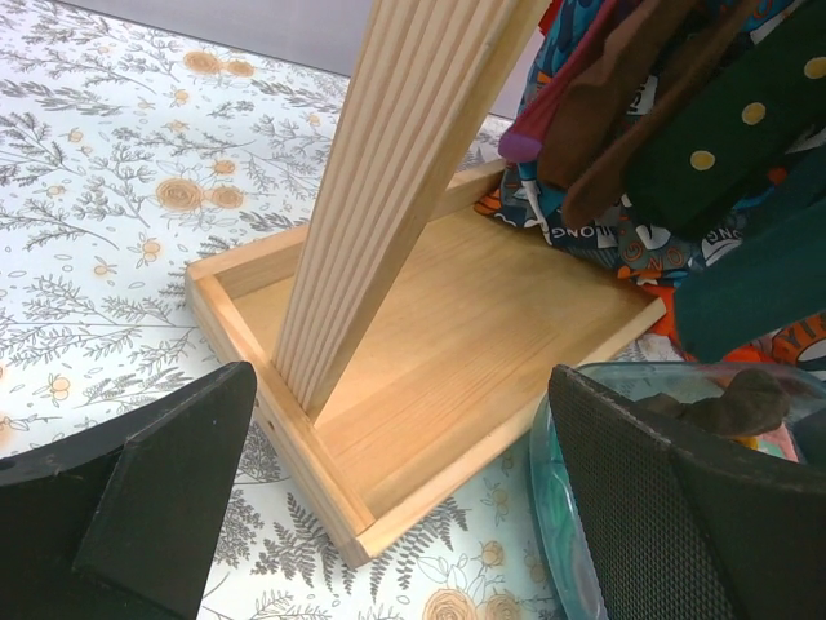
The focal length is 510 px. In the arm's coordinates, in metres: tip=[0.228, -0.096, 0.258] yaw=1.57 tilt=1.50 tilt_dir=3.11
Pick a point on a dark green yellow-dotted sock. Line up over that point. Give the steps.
Dark green yellow-dotted sock: pixel (723, 144)
Where the gripper would land: (272, 539)
Gap right in the picture ≈ 0.280 m
Gap up in the picture ≈ 0.273 m
Picture right, in the arm's axes = (cos(yaw), sin(yaw)) = (cos(1.57), sin(1.57)) = (0.001, 1.000)
Picture up, in the arm's axes = (-sin(yaw), cos(yaw)) = (-1.000, 0.001)
Move = gap right × picture right + gap up × picture up = 0.280 × (0.001, 1.000) + 0.273 × (-1.000, 0.001) = (-0.273, 0.280) m
New position = tip + move = (0.228, -0.096) + (-0.273, 0.280) = (-0.045, 0.184) m
Length of the move = √((-0.273)² + 0.280²) = 0.391 m
Lined up before the move (within 0.02 m)? 0.391 ≥ 0.02, so no
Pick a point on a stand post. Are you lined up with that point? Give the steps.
Stand post: pixel (389, 194)
Where the gripper would land: (272, 539)
Gap right in the picture ≈ -0.007 m, ignoring height (the point only appears right of the landing spot because of the viewpoint)
Gap up in the picture ≈ 0.067 m
Picture right, in the arm's axes = (cos(yaw), sin(yaw)) = (cos(1.57), sin(1.57)) = (0.001, 1.000)
Picture up, in the arm's axes = (-sin(yaw), cos(yaw)) = (-1.000, 0.001)
Move = gap right × picture right + gap up × picture up = -0.007 × (0.001, 1.000) + 0.067 × (-1.000, 0.001) = (-0.067, -0.007) m
New position = tip + move = (0.228, -0.096) + (-0.067, -0.007) = (0.161, -0.103) m
Length of the move = √((-0.067)² + (-0.007)²) = 0.067 m
Lined up (within 0.02 m)? 0.067 ≥ 0.02, so no
